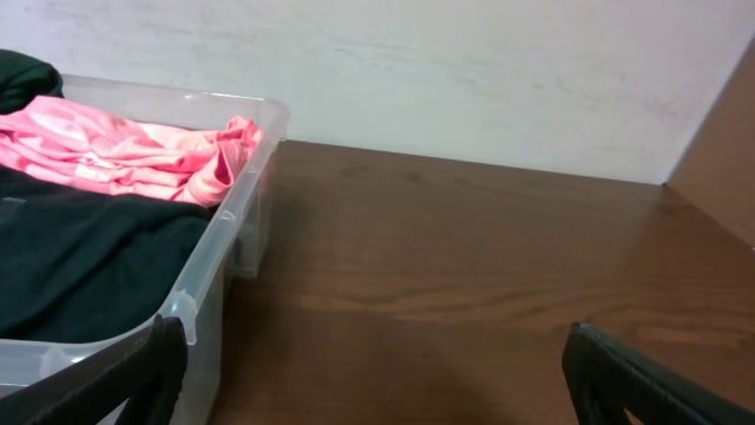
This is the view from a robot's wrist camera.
Question: what's the forward distance to the pink garment @ (79, 148) from the fingertips along the gripper's axis
Reply in plain English.
Answer: About 17 cm, forward only.

Question: How far ahead of the fingertips, along the approach axis, is the container @ (227, 255)? Reply in plain English.
Answer: Something like 9 cm.

Question: Based on this wrist cam shot, is the dark garment @ (96, 247) left of where the TCP is now? (Y/N)
Answer: Y

Question: Work out how much the end effector should move sideways and vertically to point at the pink garment @ (79, 148). Reply in plain English.
Answer: Approximately 20 cm left and 0 cm up.

